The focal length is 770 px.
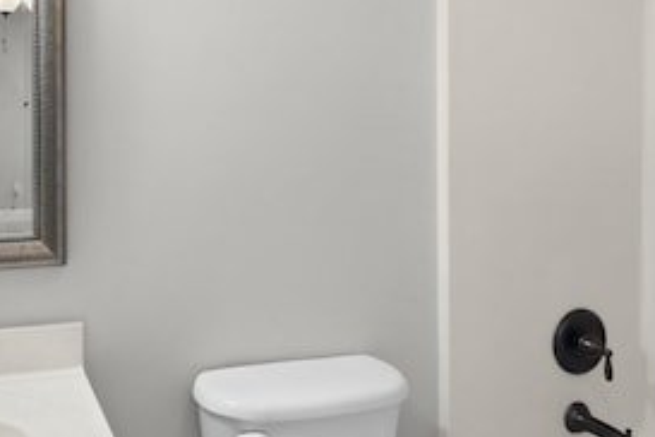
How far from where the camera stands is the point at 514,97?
2.11 meters

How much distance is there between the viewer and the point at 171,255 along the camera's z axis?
5.76 ft

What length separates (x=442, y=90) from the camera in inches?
79.4

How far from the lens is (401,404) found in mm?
1955

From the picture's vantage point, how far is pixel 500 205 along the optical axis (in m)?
2.13

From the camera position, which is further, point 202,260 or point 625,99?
point 625,99

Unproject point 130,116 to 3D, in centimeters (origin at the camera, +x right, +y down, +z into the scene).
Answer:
(-44, -23, 167)

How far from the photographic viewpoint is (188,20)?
1695 millimetres

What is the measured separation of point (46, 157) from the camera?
157 cm

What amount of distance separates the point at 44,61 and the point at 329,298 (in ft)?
2.94

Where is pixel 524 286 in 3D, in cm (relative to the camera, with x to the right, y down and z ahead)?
(49, 16, 220)

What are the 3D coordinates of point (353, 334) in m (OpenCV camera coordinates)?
(0.05, 0.28, 2.01)

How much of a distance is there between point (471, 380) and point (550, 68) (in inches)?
33.0

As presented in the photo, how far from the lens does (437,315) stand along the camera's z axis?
2120 mm

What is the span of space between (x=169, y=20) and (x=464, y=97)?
790 mm

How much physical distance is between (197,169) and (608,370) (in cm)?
116

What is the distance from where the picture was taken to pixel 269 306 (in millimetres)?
1892

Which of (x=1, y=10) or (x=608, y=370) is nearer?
(x=1, y=10)

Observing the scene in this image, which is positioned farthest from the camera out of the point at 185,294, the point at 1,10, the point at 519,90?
the point at 519,90

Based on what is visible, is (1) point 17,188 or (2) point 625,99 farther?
(2) point 625,99

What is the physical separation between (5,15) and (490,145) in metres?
1.25

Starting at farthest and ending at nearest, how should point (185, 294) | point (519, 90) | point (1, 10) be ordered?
1. point (519, 90)
2. point (185, 294)
3. point (1, 10)

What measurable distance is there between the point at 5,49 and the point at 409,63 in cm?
99
